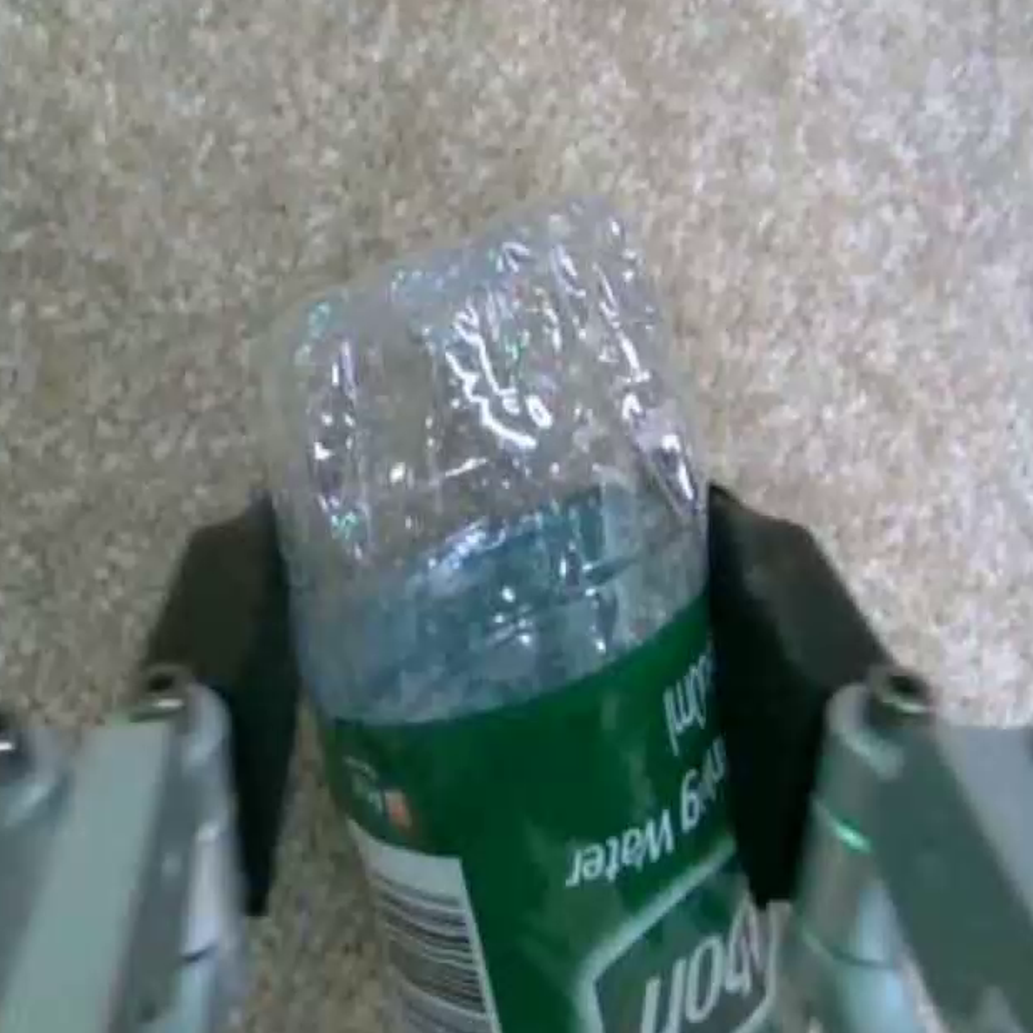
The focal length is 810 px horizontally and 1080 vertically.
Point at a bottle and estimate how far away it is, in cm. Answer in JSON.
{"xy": [514, 594], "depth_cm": 9.9}
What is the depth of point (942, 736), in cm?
7.7
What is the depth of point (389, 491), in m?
0.10
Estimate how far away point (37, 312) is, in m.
0.12
